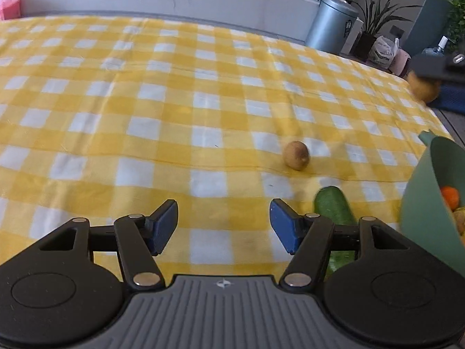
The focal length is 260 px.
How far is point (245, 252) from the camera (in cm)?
18.2
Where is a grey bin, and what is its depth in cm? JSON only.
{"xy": [332, 23], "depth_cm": 135.2}
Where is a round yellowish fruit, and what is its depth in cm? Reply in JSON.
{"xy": [424, 89], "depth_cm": 12.7}
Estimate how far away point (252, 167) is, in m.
0.241
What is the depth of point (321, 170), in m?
0.259
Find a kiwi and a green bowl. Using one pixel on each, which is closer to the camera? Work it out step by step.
Kiwi: pixel (296, 155), depth ≈ 23.8 cm
Green bowl: pixel (429, 189), depth ≈ 17.2 cm
Depths: 17.2 < 23.8
Closer: green bowl
